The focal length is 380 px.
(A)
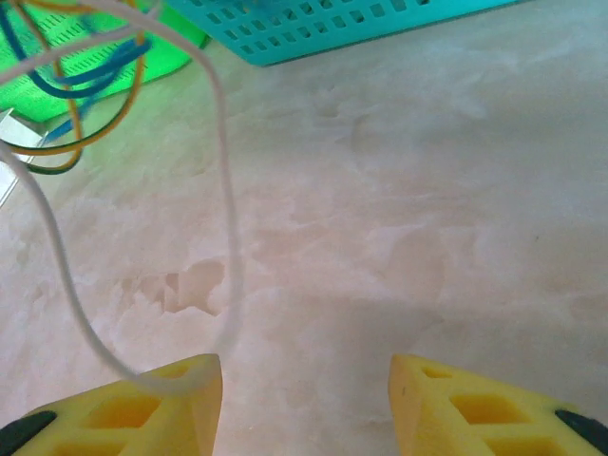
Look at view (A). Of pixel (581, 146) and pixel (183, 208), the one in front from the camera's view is pixel (581, 146).
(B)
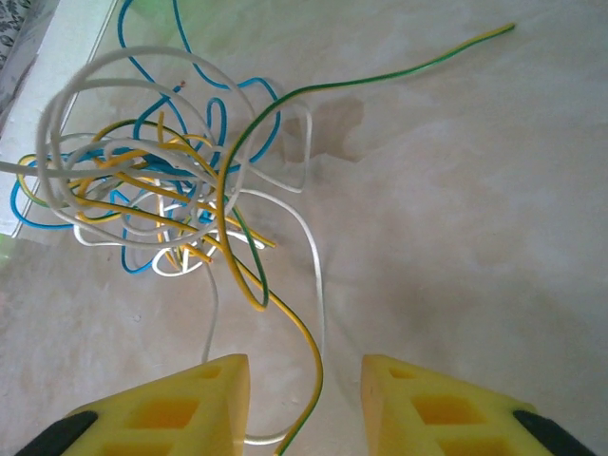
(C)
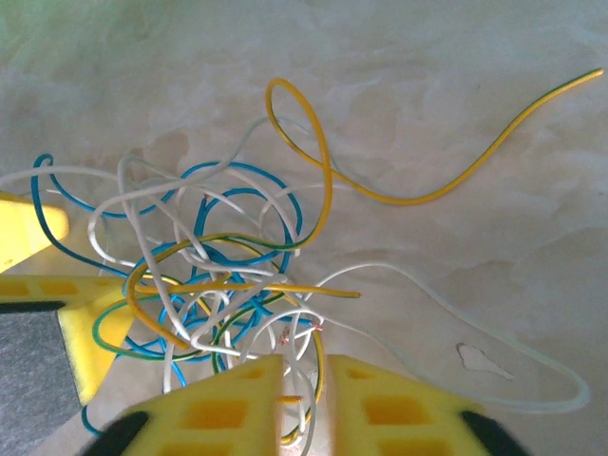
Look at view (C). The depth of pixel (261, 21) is 0.169 meters.
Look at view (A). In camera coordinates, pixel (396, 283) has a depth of 0.128 meters.
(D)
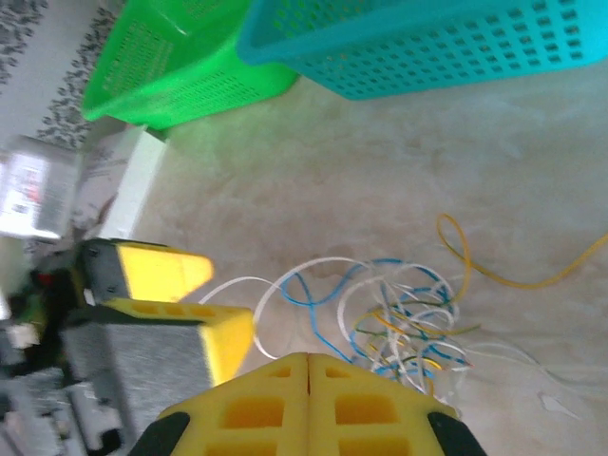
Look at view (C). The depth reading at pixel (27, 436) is 0.101 meters.
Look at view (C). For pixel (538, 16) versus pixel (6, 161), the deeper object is pixel (6, 161).
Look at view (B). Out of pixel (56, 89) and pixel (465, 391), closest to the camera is pixel (465, 391).
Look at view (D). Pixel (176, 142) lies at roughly 0.522 meters from the camera.
